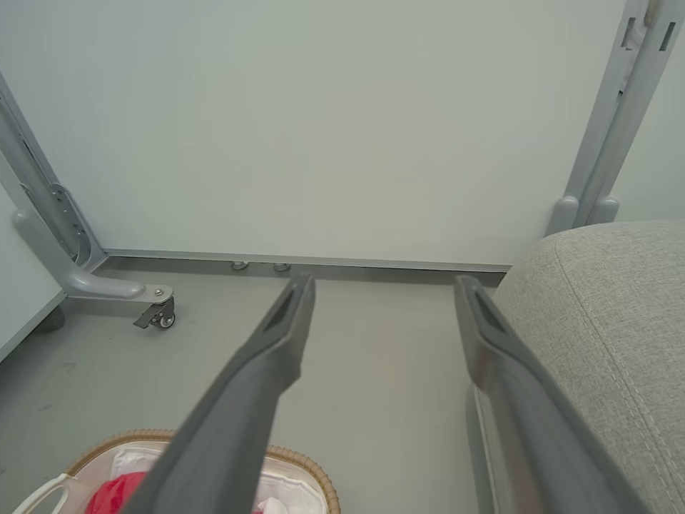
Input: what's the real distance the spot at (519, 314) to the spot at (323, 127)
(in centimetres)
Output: ~40.6 centimetres
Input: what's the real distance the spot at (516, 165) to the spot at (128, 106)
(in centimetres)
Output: ~64.2 centimetres
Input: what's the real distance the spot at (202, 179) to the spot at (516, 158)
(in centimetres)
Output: ~54.5 centimetres
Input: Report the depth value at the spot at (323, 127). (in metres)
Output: ~0.561 metres
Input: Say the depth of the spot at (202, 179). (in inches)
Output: ~25.8 inches
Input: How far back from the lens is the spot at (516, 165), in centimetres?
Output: ~54.6 centimetres
